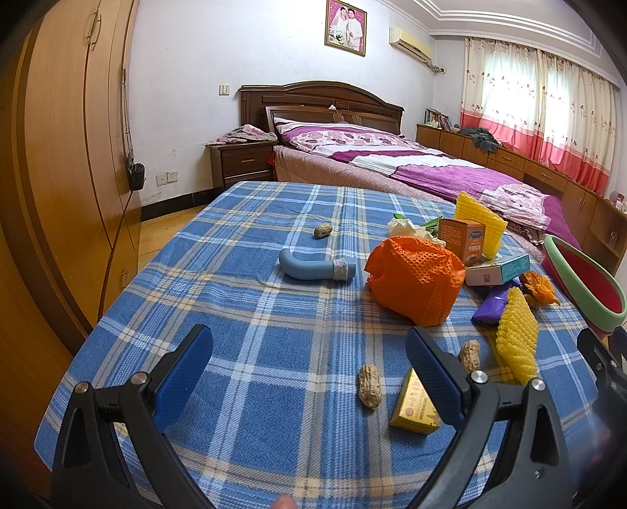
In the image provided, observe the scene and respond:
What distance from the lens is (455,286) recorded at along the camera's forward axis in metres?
0.15

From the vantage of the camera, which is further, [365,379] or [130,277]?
[130,277]

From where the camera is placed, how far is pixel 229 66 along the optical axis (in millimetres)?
1393

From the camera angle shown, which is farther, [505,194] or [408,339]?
[505,194]

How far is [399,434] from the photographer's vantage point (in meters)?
0.10

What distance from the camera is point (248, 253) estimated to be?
25.1 centimetres

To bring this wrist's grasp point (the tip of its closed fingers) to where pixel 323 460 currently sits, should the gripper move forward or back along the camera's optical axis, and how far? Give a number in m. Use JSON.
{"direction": "back", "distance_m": 0.038}

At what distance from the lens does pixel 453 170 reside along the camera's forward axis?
1264mm

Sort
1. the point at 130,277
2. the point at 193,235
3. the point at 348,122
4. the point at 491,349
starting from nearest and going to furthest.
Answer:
the point at 491,349 → the point at 193,235 → the point at 130,277 → the point at 348,122

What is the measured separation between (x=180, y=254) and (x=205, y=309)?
0.324 feet

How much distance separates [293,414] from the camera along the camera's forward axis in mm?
116

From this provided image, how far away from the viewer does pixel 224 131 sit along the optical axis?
1.67 m

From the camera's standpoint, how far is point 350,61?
189.6 cm

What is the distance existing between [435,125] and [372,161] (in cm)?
265.4

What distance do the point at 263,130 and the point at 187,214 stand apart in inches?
36.68

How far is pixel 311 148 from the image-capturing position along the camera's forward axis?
4.972 ft

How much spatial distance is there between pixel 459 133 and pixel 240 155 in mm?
2885

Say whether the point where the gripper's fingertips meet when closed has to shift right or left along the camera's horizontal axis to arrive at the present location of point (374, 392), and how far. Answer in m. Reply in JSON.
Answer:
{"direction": "right", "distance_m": 0.036}

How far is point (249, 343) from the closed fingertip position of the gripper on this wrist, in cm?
5.6

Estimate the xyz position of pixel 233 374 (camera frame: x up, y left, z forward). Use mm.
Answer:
(-73, 49, 135)

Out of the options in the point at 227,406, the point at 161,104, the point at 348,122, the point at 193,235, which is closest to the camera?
the point at 227,406

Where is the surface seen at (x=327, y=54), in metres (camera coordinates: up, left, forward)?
(2.030, -0.164, 1.742)

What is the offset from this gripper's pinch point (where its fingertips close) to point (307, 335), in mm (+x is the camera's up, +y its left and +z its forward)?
(-20, 3, 36)

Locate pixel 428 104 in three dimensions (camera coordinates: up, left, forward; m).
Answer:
(2.406, -1.830, 2.863)

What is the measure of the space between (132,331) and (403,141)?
2.61 meters

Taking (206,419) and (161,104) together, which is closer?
(206,419)

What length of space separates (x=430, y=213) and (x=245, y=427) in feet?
1.39
